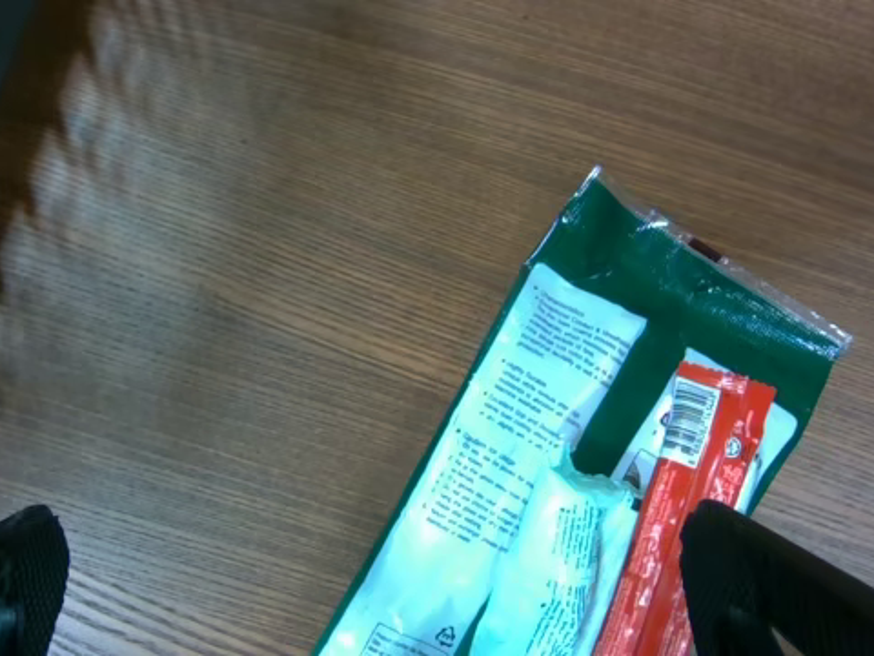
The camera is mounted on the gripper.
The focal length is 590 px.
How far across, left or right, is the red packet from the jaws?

5.1in to the right

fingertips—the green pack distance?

7.7in

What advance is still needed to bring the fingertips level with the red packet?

4.5in

